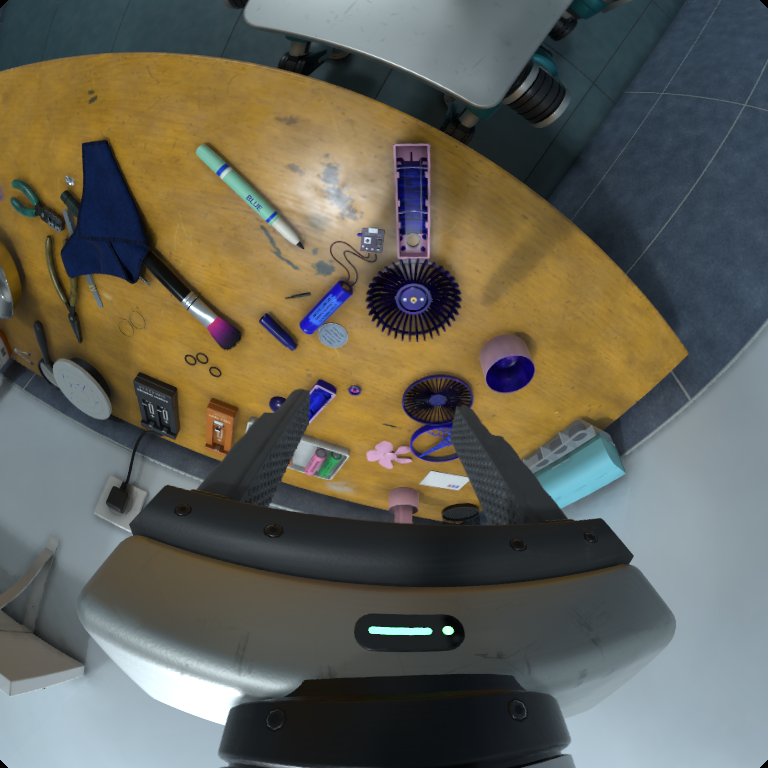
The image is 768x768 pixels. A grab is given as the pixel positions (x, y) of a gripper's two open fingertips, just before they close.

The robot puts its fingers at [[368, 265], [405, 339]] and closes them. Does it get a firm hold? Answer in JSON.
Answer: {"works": true}

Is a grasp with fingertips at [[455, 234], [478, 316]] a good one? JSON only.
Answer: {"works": false, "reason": "slips"}

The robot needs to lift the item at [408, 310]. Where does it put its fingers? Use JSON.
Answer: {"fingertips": [[363, 260], [443, 242]]}

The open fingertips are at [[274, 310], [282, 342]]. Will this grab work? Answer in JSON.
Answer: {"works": false, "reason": "slips"}

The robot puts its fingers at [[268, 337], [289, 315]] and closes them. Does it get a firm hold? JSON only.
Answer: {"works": true}

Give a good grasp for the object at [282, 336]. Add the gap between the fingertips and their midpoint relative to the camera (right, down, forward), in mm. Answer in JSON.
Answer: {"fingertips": [[272, 338], [291, 319]], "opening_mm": 37, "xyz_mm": [-110, -58, 331]}

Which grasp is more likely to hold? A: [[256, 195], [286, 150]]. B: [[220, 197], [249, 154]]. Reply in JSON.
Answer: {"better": "B", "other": "finger_hits_object"}

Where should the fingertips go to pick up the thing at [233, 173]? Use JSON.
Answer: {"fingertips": [[241, 207], [264, 180]]}

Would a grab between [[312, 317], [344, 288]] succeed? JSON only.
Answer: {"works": false, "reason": "too_narrow"}

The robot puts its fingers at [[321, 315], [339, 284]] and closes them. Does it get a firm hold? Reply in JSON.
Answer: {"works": false, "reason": "too_narrow"}

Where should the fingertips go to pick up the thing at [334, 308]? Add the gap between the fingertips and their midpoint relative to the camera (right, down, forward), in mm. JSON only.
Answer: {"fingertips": [[314, 287], [346, 312]], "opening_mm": 41, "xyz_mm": [-52, -81, 304]}

